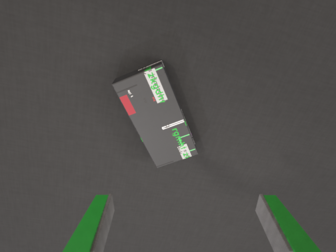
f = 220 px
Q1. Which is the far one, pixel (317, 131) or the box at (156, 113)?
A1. pixel (317, 131)

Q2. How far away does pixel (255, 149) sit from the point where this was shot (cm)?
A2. 25.5 cm

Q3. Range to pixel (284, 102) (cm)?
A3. 22.8 cm

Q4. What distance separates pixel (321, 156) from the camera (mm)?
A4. 264 mm

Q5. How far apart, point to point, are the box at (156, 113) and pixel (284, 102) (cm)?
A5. 13.6 cm

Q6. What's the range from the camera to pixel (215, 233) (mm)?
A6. 327 mm

